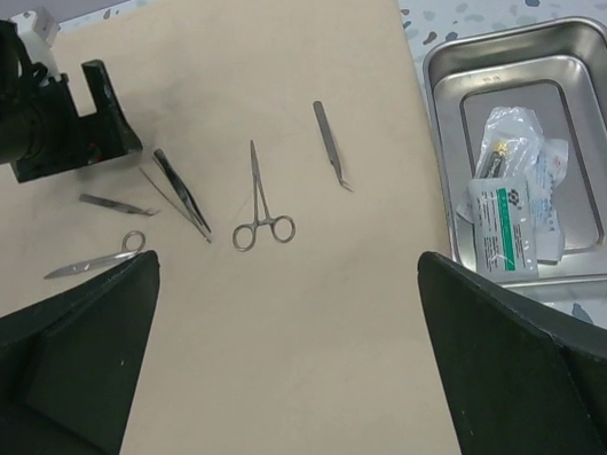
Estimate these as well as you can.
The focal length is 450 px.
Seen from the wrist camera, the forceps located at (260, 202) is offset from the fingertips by 32 mm left.
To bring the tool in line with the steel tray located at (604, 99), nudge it right.
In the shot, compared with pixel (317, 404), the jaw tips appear higher.
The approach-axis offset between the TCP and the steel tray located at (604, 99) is 252 mm.
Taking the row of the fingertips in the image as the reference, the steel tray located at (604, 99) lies above it.
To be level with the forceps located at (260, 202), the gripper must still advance 227 mm.
